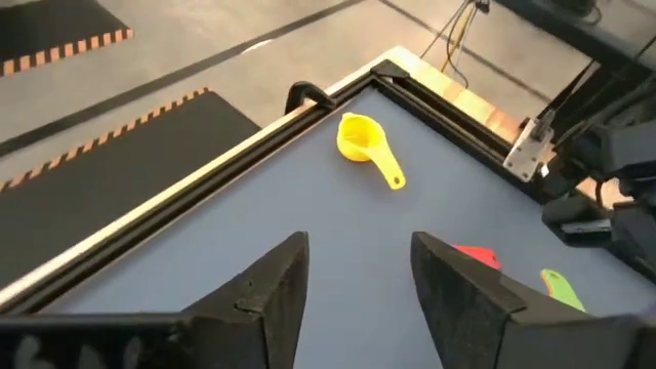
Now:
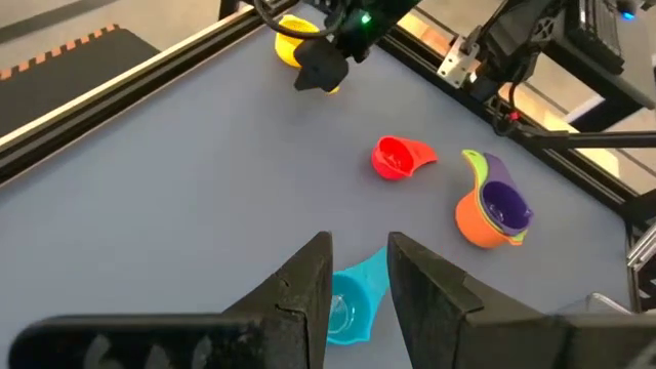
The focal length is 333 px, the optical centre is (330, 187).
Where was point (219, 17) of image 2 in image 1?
[286, 111]
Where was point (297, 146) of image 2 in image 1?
[349, 246]
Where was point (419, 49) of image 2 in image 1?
[481, 135]
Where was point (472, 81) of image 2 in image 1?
[543, 175]
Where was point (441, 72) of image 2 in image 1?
[507, 163]
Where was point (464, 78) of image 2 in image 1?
[535, 170]
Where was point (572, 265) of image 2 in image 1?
out of view
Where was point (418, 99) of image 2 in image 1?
[481, 192]
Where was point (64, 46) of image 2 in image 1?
[163, 108]
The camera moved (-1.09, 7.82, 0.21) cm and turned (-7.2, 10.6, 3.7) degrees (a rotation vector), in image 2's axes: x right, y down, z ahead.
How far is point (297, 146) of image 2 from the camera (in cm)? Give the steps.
Match in image 1: (349, 246)
Lens distortion: small
Without the rotation = (349, 246) rotated by (7.2, -10.6, -3.7) degrees = (290, 204)
Shift in y = 204 − 146 = 58 px
Pixels from centre = 204 − 187 = 17 px
Depth = (focal length × move down − pixels from centre × move ahead) / shift = (333 × 7.82 − 17 × 0.21) / 58 = (2604.06 − 3.57) / 58 = 2600.49 / 58 = 44.8 cm
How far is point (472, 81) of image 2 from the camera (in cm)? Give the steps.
Match in image 1: (543, 175)
Lens distortion: small
Without the rotation = (543, 175) rotated by (7.2, -10.6, -3.7) degrees = (464, 125)
Shift in y = 125 − 81 = 44 px
Pixels from centre = 125 − 187 = -62 px
Depth = (focal length × move down − pixels from centre × move ahead) / shift = (333 × 7.82 − (-62) × 0.21) / 44 = (2604.06 − (-13.02)) / 44 = 2617.08 / 44 = 59.5 cm
